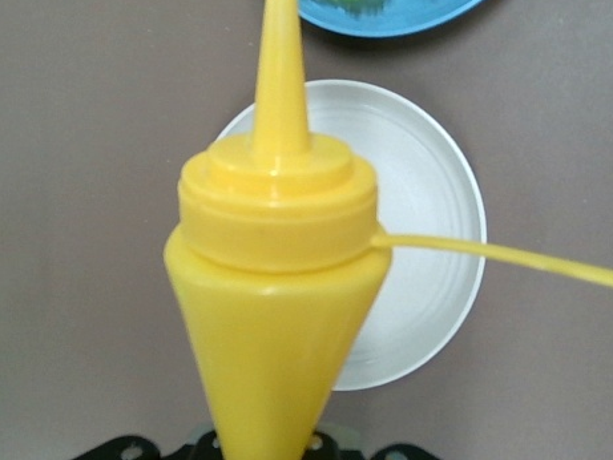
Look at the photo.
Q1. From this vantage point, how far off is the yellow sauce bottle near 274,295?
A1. 8.3 centimeters.

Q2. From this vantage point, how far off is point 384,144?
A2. 32.6 centimeters.

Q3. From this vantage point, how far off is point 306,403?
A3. 10.0 centimeters.

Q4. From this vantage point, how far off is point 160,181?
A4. 39.5 centimeters.

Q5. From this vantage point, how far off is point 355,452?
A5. 12.5 centimeters.

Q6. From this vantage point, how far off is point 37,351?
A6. 45.0 centimeters.

